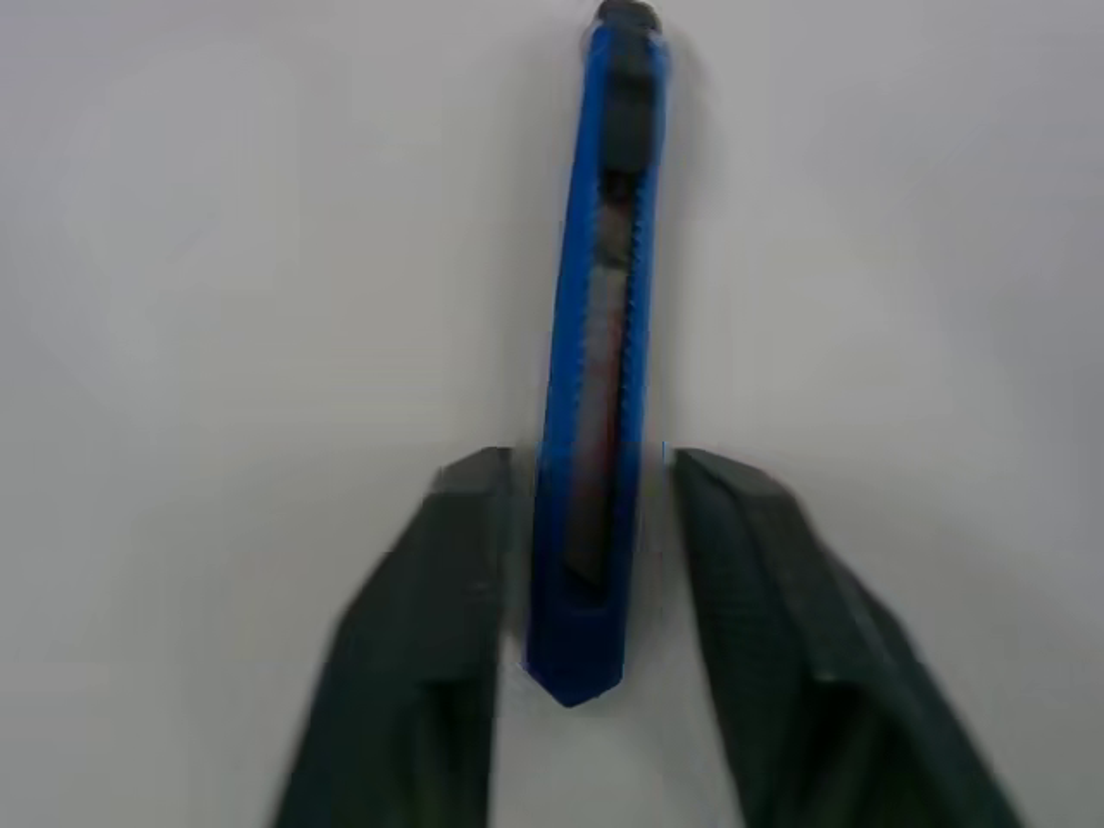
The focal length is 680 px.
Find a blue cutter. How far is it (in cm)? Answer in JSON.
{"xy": [597, 328], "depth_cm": 10.5}
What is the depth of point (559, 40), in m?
0.109
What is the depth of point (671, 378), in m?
0.105
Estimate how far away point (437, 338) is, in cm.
10.6
